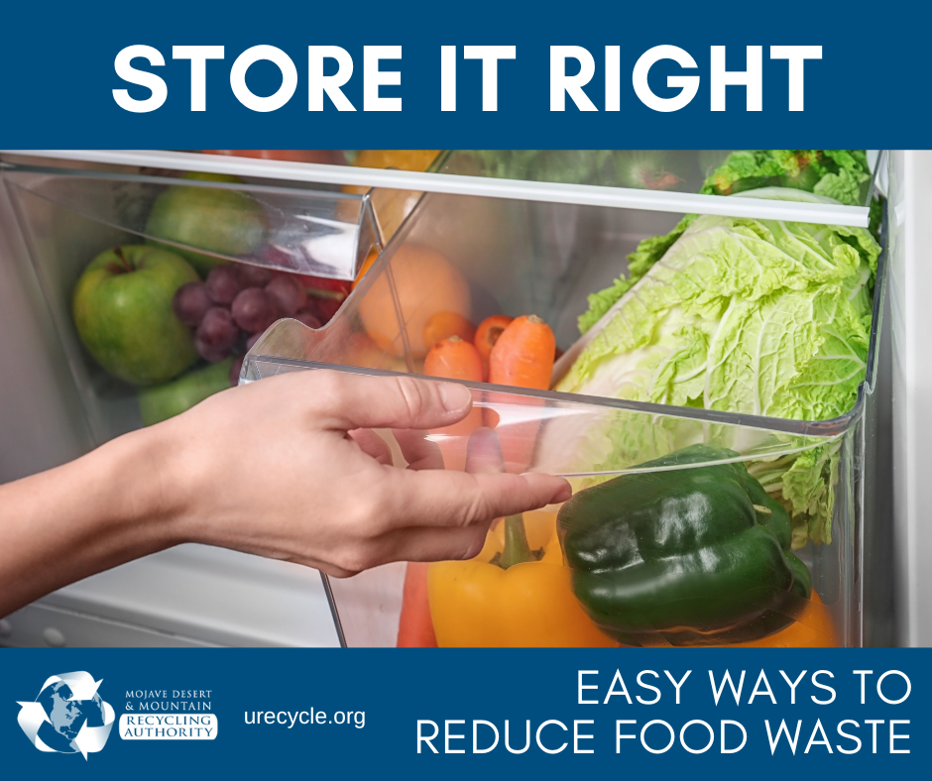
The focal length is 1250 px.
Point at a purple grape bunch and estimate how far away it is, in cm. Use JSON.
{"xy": [240, 309], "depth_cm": 68.7}
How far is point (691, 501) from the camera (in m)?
0.495
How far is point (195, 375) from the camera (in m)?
0.720
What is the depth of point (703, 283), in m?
0.582
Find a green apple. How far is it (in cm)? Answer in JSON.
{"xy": [135, 313], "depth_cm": 69.2}
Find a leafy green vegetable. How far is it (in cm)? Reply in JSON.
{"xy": [741, 340], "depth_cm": 56.2}
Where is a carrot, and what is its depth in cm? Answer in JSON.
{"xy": [522, 372], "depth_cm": 61.3}
